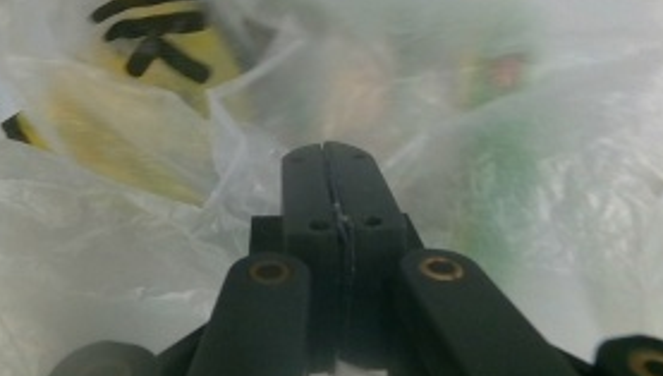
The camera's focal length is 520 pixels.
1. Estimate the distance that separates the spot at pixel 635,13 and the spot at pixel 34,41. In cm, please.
My estimate is 25.8 cm.
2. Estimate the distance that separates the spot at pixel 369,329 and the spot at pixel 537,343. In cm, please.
My estimate is 2.9 cm.
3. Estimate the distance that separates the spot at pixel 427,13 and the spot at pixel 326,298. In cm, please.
My estimate is 16.9 cm.
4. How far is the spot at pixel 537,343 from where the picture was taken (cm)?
About 6.0 cm.
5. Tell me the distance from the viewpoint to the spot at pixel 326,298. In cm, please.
8.2 cm.
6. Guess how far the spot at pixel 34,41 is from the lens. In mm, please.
Roughly 199 mm.
